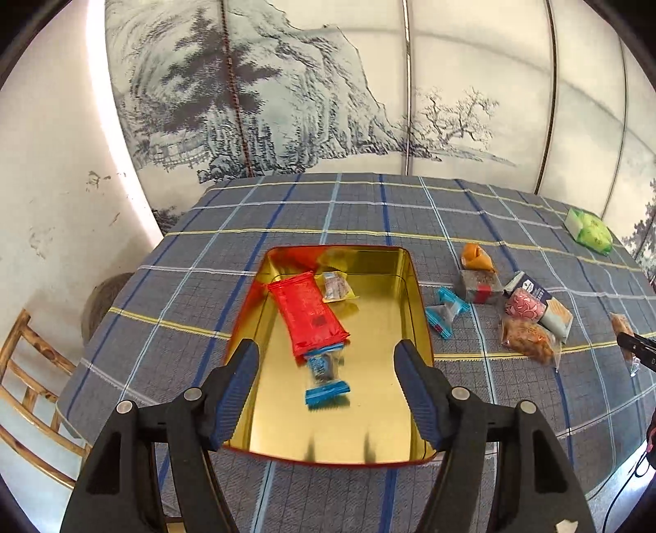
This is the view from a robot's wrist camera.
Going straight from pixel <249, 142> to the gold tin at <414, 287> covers 0.682 m.
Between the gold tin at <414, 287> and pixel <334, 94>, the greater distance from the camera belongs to pixel <334, 94>.
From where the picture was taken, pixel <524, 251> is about 0.352 m away.
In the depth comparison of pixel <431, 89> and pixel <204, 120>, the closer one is pixel <431, 89>.
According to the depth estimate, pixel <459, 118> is 0.554 m from the camera.
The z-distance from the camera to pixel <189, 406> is 0.065 m.
